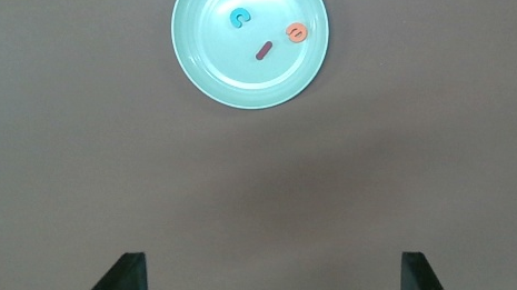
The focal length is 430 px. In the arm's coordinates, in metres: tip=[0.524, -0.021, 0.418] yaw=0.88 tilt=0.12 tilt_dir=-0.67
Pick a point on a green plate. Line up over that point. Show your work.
Green plate: pixel (222, 67)
Going straight down, the gripper lands at: (293, 81)
Offset right in the image ~ -0.093 m
Offset up in the image ~ 0.019 m
Image right, in the arm's axes = (cos(yaw), sin(yaw)) = (cos(0.88), sin(0.88)) = (0.637, 0.771)
Image up, in the arm's axes = (-sin(yaw), cos(yaw)) = (-0.771, 0.637)
Move = offset right * image right + offset up * image up = -0.093 * (0.637, 0.771) + 0.019 * (-0.771, 0.637) = (-0.074, -0.060) m
Target = tip + move = (0.524, -0.021) + (-0.074, -0.060) = (0.450, -0.081) m
Distance to move = sqrt((-0.074)**2 + (-0.060)**2) = 0.095 m
Lined up before moving (within 0.02 m)? 0.095 >= 0.02, so no
